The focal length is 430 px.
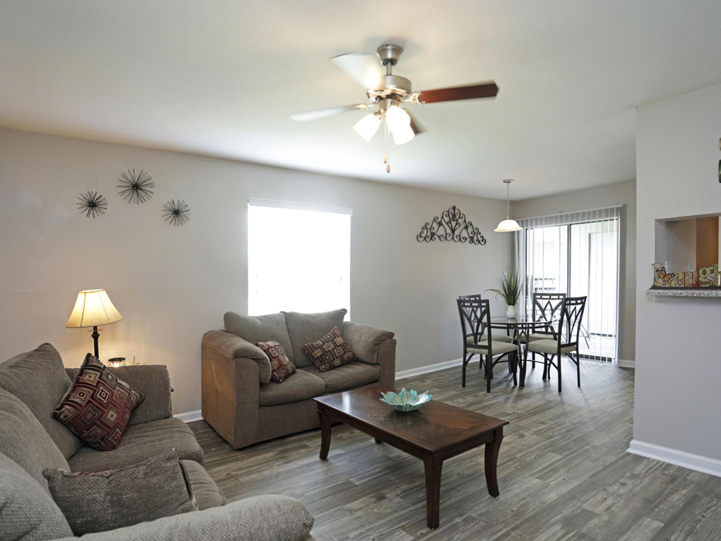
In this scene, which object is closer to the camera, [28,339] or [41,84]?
[41,84]

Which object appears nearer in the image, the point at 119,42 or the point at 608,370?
the point at 119,42

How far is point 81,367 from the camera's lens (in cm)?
246

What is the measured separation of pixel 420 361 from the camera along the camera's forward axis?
586 cm

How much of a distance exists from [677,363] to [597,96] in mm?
1911

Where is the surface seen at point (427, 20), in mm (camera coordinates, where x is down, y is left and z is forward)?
(-1165, -315, 1993)

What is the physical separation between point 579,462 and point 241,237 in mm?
3584

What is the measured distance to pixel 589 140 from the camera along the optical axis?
12.7 feet

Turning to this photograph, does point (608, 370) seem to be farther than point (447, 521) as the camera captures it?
Yes

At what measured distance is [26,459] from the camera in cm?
124

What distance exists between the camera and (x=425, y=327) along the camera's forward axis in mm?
5934

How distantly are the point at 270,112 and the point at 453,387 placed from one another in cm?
362

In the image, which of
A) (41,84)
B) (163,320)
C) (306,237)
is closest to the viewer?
(41,84)

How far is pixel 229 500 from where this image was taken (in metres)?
2.64

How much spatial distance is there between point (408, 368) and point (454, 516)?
333cm

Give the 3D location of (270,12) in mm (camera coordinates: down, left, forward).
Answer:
(-1167, 406, 1957)

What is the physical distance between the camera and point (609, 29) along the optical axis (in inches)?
81.4

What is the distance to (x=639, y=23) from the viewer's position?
2022 millimetres

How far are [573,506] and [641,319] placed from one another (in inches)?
57.0

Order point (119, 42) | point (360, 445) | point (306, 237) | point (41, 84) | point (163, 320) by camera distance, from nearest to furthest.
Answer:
point (119, 42) → point (41, 84) → point (360, 445) → point (163, 320) → point (306, 237)

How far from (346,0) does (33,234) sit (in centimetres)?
314

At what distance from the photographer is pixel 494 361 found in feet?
17.7

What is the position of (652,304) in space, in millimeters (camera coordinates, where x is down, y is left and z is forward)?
(241, -2094, 3015)
